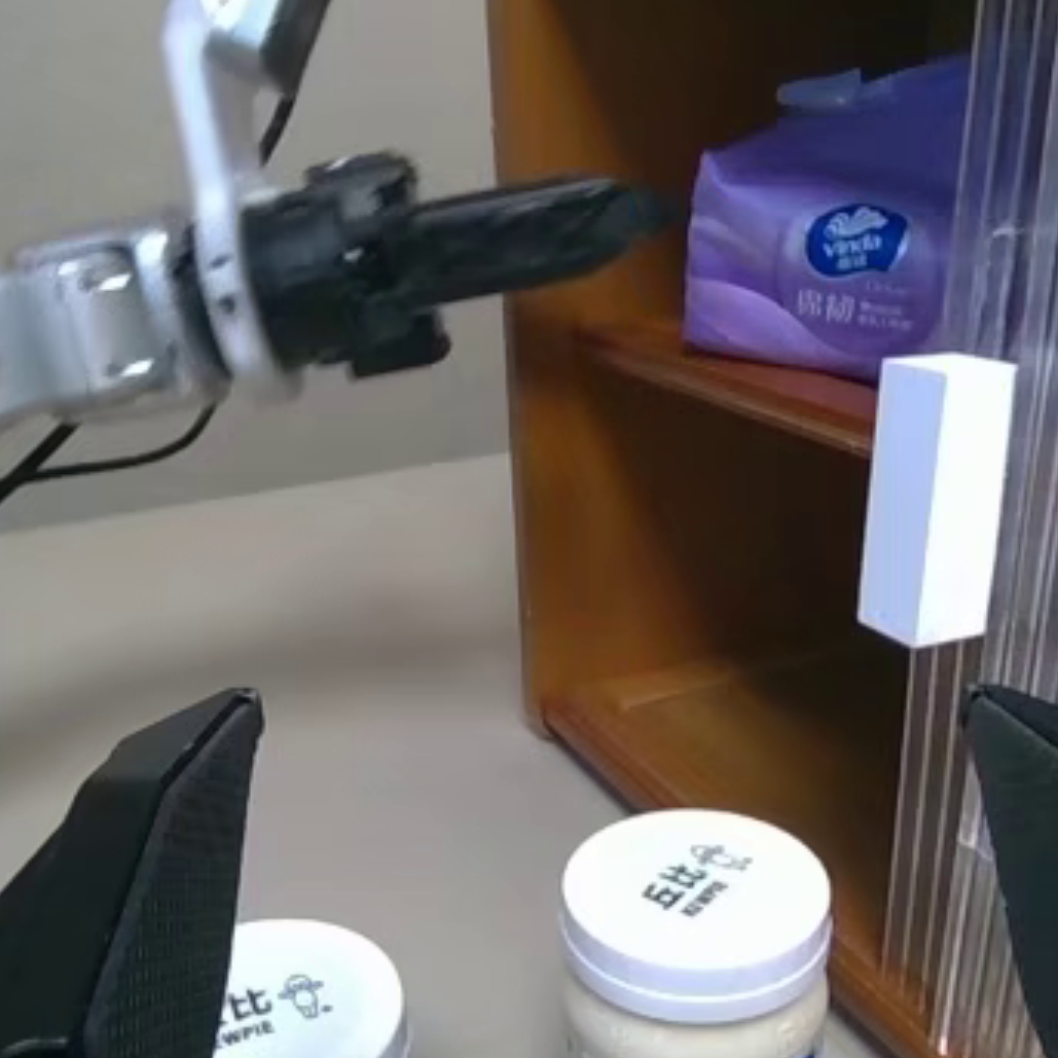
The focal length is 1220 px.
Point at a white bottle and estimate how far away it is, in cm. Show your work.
Position in the image: (698, 908)
Edge pixels: (569, 1037), (822, 1037)
Size in the image = 822 - 569 = 253 px
Physical size ≈ 4.7 cm
Depth = focal length × physical size / size in the image = 1220 × 4.7 / 253 = 22.7 cm
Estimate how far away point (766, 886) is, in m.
0.23
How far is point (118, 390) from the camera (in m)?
0.35
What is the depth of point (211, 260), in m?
0.33
